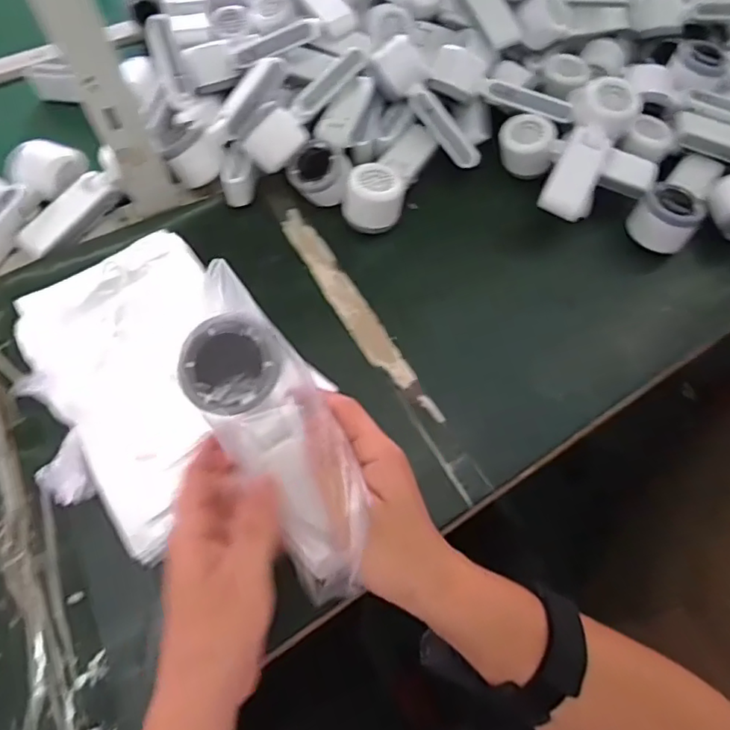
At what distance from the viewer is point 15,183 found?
574 millimetres

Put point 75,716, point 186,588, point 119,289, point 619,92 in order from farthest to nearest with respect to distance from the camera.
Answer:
point 619,92, point 119,289, point 75,716, point 186,588

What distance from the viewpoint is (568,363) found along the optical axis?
1.894ft

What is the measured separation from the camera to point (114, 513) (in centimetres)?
44.3

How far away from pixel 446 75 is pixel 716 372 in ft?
3.34

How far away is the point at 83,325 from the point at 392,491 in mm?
304

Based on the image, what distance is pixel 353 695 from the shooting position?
55.4 cm

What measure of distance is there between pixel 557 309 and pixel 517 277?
5.4 centimetres

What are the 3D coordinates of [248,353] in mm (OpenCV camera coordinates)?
(-67, -11, 344)

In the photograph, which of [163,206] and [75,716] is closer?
[75,716]

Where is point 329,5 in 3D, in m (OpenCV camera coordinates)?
(-0.042, -0.425, 0.606)

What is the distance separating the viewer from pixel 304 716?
1.752ft

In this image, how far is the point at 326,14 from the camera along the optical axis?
0.61 metres

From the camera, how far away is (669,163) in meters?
0.62

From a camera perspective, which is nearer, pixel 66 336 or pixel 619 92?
pixel 66 336

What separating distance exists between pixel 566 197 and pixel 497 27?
24.3 cm

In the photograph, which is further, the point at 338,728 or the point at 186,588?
the point at 338,728

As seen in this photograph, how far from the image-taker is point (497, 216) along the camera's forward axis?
0.61 m

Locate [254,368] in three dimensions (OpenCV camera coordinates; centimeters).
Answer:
(-6.4, -0.2, 34.5)

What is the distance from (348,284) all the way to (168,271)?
0.17m

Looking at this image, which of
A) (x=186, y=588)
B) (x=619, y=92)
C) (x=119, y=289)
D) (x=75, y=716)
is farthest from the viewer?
(x=619, y=92)

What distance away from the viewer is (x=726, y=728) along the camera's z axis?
14.76 inches

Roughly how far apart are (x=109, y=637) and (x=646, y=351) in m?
0.49
